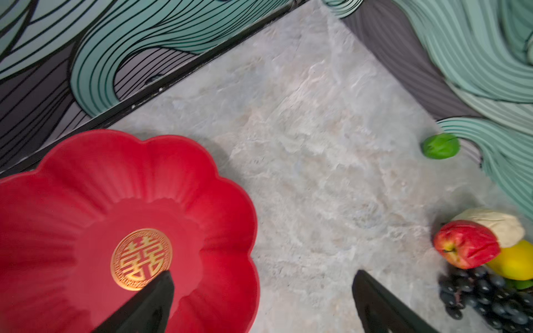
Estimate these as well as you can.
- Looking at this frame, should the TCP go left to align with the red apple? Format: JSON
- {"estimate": false}
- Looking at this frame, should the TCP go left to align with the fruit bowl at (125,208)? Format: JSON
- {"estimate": true}
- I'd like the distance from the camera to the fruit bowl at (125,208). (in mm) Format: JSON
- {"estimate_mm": 222}
